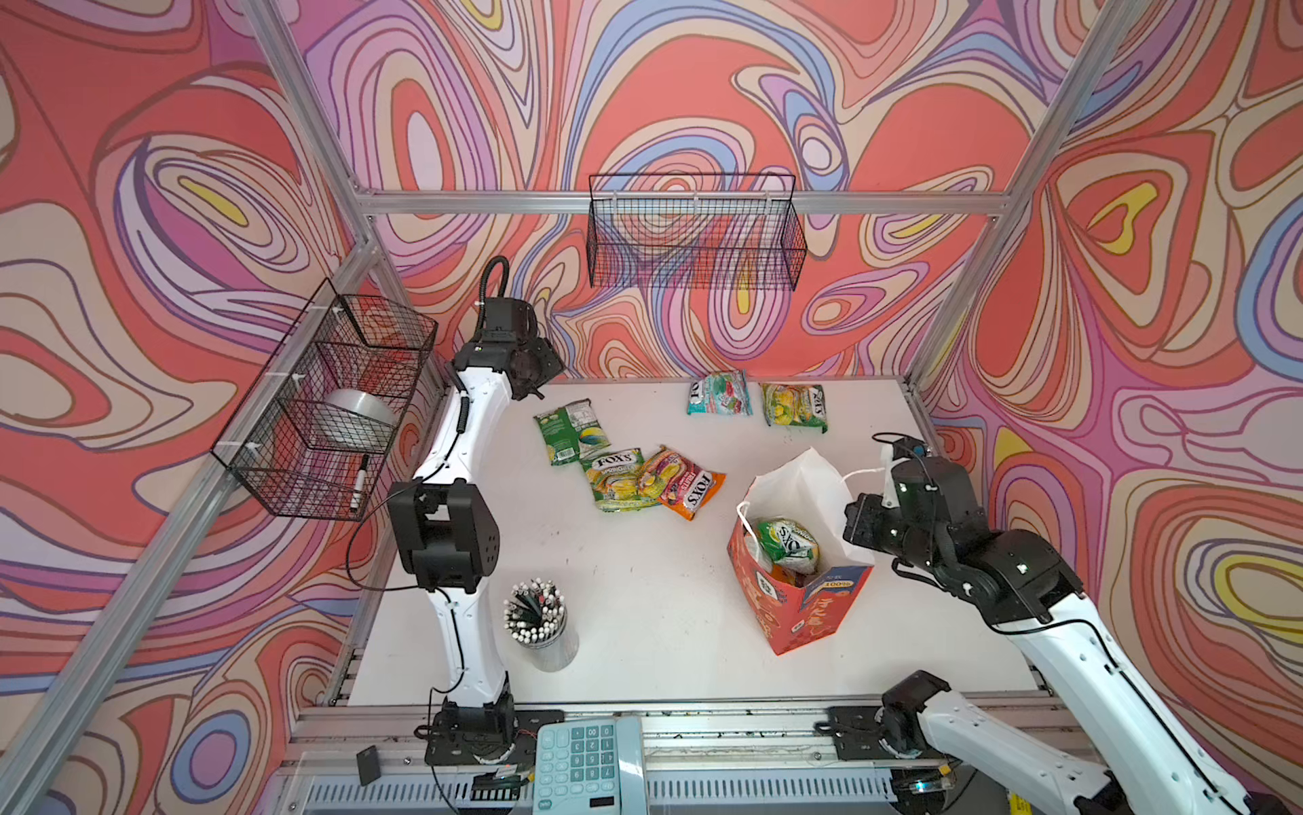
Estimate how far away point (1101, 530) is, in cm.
74.6
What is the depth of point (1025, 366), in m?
0.907
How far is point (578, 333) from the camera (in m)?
1.176
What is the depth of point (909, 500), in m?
0.523
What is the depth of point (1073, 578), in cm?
44.5
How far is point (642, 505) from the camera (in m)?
0.985
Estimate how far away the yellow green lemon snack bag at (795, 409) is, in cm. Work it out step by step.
Endpoints: (763, 409), (827, 409)
Physical span: about 14.8 cm
Span in pixels = 827 - 763 = 64 px
Focal length: about 500 px
Depth = focal length * physical span / span in pixels = 500 * 14.8 / 64 = 115.6 cm
